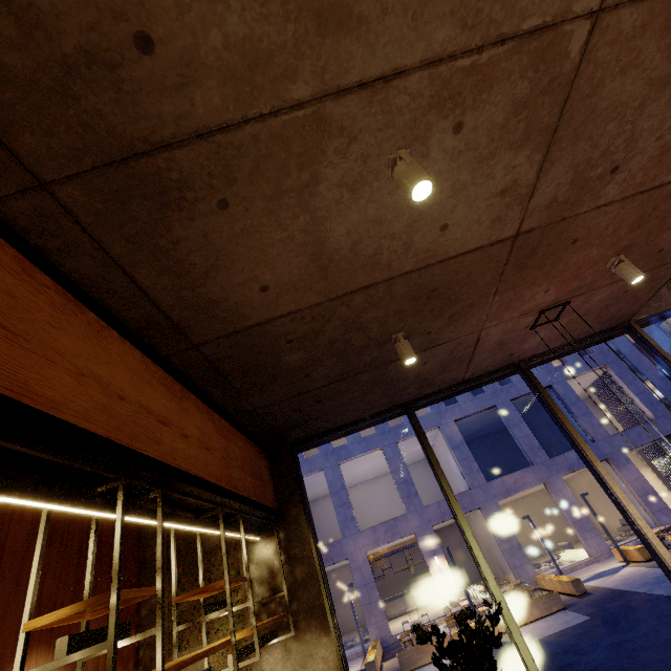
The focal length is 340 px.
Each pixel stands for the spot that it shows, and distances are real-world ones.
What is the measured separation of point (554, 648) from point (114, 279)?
13.4 metres

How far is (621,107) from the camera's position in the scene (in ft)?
7.53

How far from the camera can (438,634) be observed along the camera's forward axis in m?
3.62

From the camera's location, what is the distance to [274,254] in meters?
2.37

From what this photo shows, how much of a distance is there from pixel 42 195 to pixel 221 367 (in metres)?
1.88

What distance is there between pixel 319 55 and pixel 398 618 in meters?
27.7

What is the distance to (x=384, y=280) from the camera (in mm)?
2947

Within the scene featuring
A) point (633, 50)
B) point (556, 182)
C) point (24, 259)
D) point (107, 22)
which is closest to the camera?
point (107, 22)

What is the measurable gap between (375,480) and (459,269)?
1104 inches

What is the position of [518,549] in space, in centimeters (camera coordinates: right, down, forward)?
(965, 1131, 1770)

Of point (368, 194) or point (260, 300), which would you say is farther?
point (260, 300)

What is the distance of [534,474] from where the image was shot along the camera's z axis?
19516mm

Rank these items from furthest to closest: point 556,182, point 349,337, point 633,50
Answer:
point 349,337 > point 556,182 > point 633,50

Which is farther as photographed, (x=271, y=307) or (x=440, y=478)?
(x=440, y=478)

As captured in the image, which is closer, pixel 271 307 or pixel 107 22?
pixel 107 22

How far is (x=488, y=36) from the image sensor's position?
172 centimetres

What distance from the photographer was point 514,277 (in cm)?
354

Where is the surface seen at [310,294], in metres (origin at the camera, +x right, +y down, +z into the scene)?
(-0.21, -0.35, 2.80)

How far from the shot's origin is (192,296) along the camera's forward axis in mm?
2445

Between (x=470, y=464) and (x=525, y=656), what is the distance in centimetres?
1826

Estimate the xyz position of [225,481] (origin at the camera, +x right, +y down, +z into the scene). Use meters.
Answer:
(-1.11, 1.48, 3.39)

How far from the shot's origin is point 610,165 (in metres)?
2.69

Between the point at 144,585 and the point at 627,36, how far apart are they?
23.5 feet
